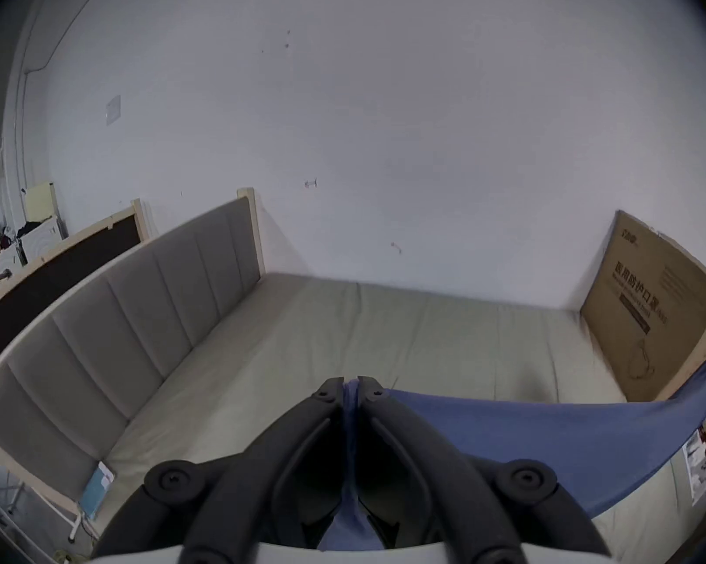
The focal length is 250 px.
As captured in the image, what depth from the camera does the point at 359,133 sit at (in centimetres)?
73.6

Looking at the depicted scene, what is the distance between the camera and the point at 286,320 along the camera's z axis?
0.811 meters

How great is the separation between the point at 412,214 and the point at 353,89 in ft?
1.581

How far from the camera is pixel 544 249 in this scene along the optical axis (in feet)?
2.551

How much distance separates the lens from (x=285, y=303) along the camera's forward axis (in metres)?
0.889

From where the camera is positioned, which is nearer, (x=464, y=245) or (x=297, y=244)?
(x=464, y=245)

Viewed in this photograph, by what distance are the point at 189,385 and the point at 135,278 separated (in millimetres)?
321

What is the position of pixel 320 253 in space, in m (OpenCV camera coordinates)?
(-0.133, -0.117, 1.008)

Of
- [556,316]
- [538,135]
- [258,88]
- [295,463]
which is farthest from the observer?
[556,316]

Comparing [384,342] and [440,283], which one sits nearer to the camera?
[384,342]

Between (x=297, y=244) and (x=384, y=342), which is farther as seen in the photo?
(x=297, y=244)

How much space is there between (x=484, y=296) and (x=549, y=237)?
0.361 meters

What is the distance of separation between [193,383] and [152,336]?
17.2 centimetres

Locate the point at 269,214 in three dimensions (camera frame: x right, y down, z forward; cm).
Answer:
(-34.2, -28.0, 96.3)

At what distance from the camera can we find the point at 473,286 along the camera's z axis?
3.041 ft

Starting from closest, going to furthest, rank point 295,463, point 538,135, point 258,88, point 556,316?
1. point 295,463
2. point 538,135
3. point 258,88
4. point 556,316

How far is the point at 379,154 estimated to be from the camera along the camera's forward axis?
76.2cm

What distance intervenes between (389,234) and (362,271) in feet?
0.642

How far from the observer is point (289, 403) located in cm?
54.5

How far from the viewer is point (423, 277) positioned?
3.149 feet

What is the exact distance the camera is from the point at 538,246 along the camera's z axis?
77.7 centimetres

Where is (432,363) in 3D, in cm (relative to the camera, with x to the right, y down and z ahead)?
(22.4, 23.1, 65.4)

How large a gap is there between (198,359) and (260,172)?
0.717 metres
